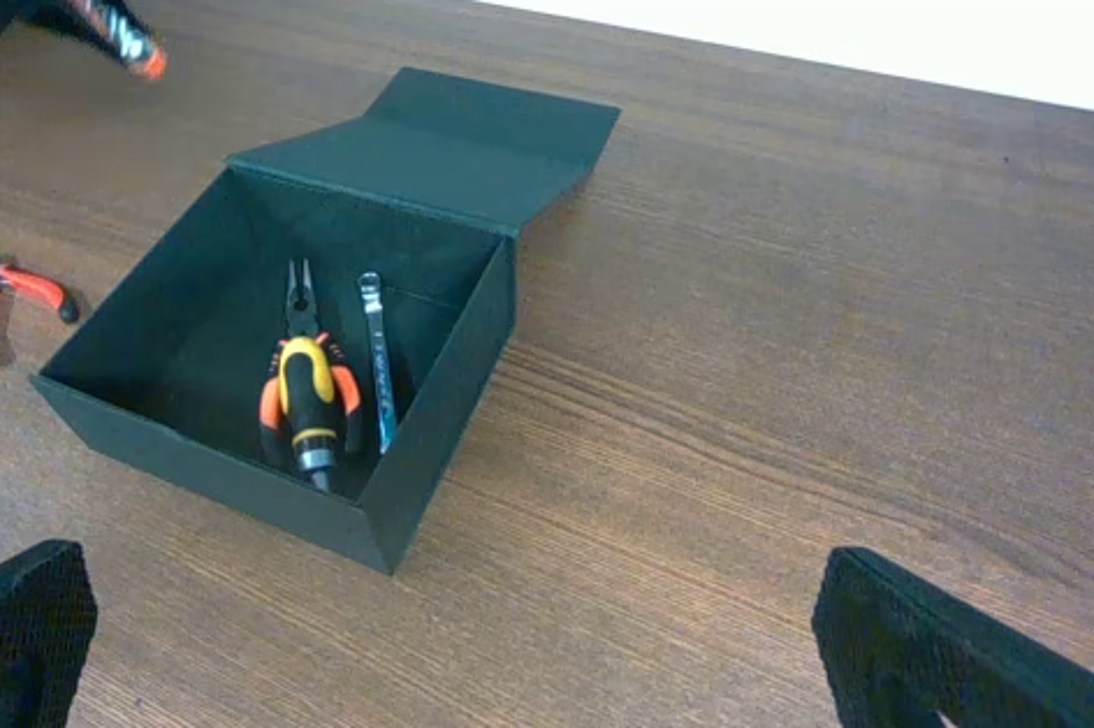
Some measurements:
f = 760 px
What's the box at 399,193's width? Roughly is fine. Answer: 21 centimeters
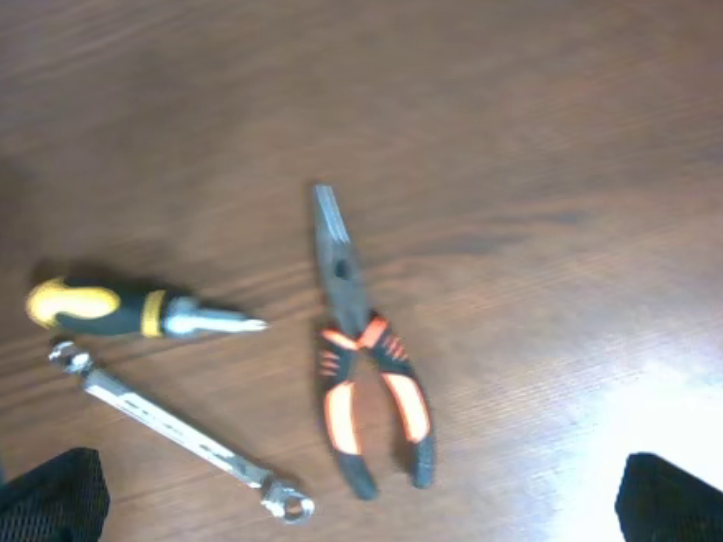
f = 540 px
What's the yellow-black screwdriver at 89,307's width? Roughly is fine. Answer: 2 centimeters
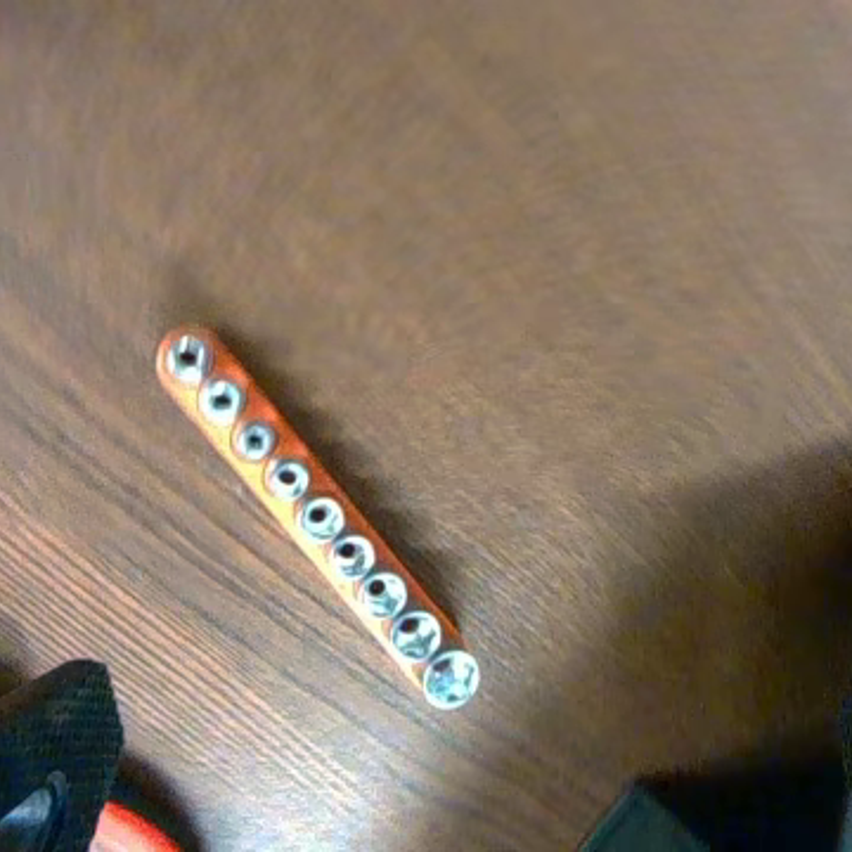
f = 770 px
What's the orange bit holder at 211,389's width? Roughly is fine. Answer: 2 centimeters
